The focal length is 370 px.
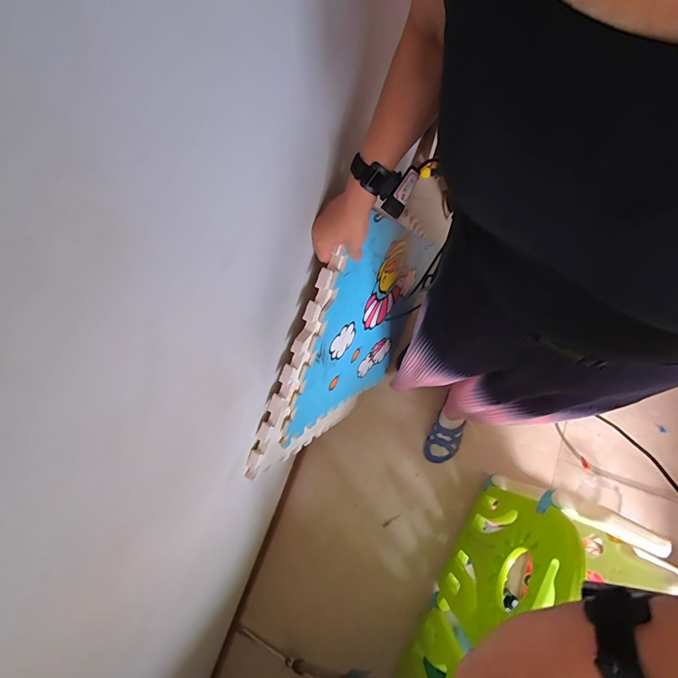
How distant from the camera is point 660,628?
21.9cm

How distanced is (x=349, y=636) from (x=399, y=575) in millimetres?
216

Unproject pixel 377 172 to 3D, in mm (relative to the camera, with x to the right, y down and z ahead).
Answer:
(51, -221, 489)

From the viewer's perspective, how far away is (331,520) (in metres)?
1.22

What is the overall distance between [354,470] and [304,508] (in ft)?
0.68

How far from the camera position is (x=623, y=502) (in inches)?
45.49

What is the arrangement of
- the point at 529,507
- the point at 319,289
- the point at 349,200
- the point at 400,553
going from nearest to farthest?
the point at 349,200, the point at 319,289, the point at 529,507, the point at 400,553

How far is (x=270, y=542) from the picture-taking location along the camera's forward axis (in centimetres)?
116.8

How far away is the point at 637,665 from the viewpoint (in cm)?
21.4

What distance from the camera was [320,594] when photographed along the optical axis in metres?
1.11

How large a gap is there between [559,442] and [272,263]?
1.19 metres

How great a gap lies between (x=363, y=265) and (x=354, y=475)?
849mm

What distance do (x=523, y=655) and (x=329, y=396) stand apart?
62.6 cm

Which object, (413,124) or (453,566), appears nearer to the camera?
(413,124)

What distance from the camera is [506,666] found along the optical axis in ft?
0.89

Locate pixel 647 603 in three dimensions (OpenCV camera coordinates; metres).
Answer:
(0.199, 0.171, 0.238)

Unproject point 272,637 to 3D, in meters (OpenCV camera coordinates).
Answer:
(-0.186, 0.842, 1.041)

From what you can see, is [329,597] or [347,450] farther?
[347,450]

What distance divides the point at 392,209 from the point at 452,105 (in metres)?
0.29

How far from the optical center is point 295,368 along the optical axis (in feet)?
2.14

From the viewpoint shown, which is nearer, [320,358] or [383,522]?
[320,358]

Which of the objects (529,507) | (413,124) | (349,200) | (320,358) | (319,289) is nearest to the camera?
(413,124)

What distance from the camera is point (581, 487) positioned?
3.840 feet
